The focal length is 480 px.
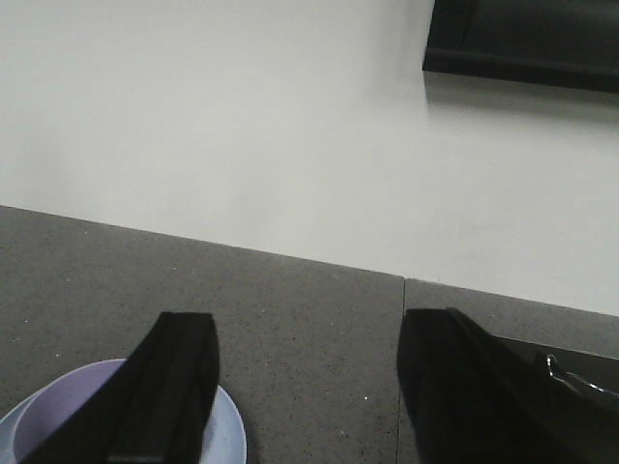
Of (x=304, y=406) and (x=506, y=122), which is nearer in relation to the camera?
(x=304, y=406)

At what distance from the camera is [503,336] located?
0.609m

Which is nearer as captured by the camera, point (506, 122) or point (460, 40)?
point (460, 40)

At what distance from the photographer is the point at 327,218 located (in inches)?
27.88

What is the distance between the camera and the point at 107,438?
69 millimetres

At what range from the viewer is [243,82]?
0.648 meters

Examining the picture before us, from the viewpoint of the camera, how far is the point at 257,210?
727 millimetres

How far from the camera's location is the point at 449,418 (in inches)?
3.04

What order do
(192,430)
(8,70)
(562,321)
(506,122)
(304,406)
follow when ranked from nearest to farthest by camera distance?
(192,430), (304,406), (506,122), (562,321), (8,70)

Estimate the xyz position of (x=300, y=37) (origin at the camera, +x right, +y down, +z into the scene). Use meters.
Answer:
(-0.012, -0.229, 0.608)

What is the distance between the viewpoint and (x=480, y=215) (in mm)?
655

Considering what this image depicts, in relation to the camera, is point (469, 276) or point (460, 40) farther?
point (469, 276)

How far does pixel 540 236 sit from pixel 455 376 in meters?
0.632

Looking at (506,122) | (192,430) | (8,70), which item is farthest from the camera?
(8,70)

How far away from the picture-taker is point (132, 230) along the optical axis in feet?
2.567

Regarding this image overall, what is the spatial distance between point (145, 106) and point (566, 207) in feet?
1.940

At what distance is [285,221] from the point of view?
725mm

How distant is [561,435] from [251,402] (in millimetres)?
464

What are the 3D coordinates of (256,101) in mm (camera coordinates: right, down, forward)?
(-72, -159, 656)

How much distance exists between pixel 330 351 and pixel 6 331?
37.8 centimetres

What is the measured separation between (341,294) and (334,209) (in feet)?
0.406

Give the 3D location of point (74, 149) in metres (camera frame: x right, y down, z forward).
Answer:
(-0.364, -0.107, 0.748)

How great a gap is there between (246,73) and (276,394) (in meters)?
0.407
